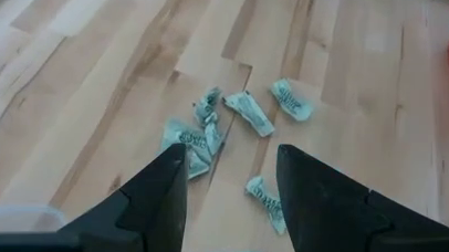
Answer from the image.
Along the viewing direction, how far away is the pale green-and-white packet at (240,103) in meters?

0.402 metres

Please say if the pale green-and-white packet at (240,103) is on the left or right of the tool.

Right

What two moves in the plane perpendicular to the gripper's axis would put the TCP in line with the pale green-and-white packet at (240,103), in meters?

Right by 0.033 metres / down by 0.089 metres

